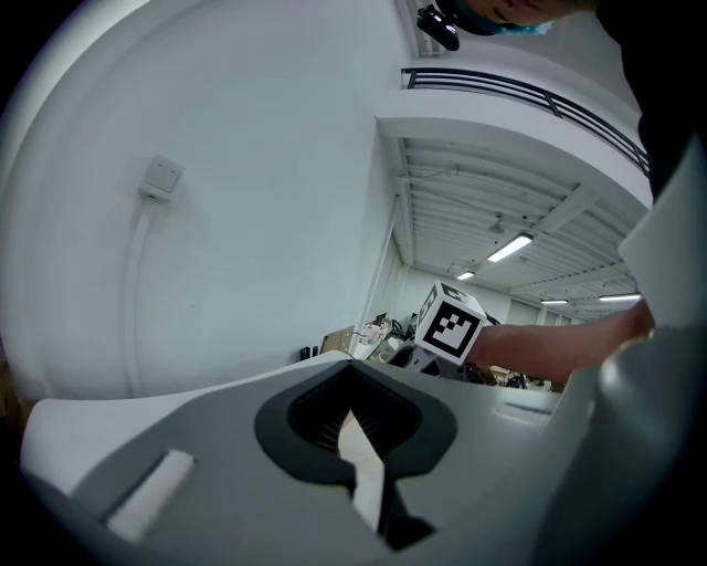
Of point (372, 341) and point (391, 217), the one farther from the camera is point (372, 341).
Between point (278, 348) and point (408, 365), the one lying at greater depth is point (278, 348).
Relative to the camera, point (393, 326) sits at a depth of 530 centimetres.
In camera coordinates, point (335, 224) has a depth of 94 centimetres.
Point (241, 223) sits 45 centimetres from the camera.
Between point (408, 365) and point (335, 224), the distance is 87 centimetres.
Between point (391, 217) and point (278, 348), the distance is 190 centimetres.
